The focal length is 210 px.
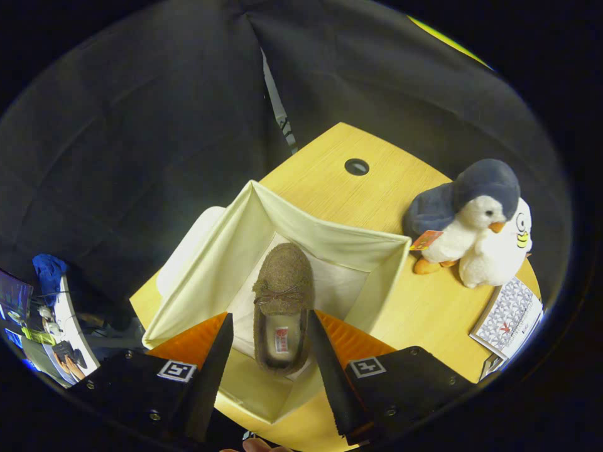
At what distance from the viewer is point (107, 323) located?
2.126 feet

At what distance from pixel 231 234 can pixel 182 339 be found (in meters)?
0.17

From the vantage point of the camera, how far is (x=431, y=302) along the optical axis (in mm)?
296

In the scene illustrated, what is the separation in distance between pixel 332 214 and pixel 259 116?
22.43 inches

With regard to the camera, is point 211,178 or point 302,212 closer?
point 302,212

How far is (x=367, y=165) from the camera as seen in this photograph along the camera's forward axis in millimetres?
461

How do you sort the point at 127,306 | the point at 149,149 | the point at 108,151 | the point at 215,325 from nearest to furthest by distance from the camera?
1. the point at 215,325
2. the point at 108,151
3. the point at 149,149
4. the point at 127,306

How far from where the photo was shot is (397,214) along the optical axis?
0.39m

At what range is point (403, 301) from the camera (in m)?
0.31

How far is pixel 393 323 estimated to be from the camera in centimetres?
28.9

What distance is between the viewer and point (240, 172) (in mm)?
821

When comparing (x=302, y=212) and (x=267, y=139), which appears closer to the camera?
(x=302, y=212)

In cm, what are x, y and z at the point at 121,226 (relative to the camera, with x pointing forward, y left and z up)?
(53.9, 64.7, 0.7)

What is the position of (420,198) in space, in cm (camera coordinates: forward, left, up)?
(31.0, -20.6, 5.6)

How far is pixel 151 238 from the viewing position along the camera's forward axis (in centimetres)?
68.2

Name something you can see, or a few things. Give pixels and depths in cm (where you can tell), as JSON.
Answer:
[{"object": "storage box", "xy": [213, 276], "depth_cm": 23.7}, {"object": "brown shoe", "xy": [283, 305]}]

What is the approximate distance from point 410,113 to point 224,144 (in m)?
0.63

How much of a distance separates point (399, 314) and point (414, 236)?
15.4 centimetres
